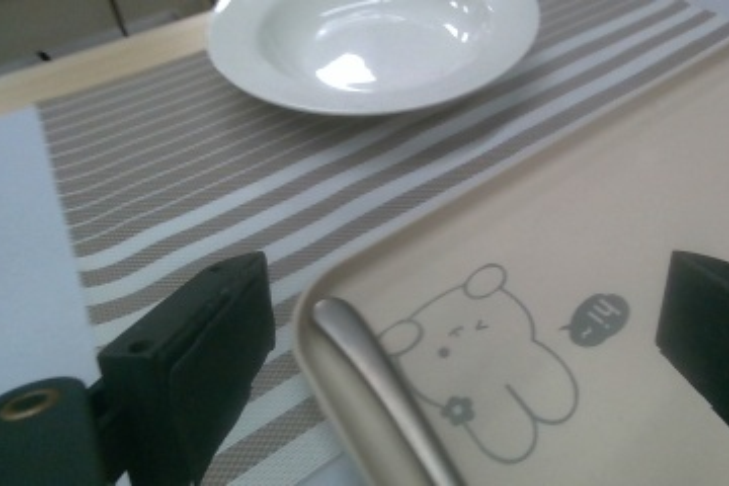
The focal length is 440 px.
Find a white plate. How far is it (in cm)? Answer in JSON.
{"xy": [327, 55], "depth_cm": 30.0}
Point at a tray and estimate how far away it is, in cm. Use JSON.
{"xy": [705, 171], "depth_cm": 23.9}
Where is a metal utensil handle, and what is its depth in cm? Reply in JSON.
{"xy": [339, 318], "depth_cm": 18.8}
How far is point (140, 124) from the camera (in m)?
0.271
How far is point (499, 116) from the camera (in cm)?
26.8
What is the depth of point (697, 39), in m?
0.312
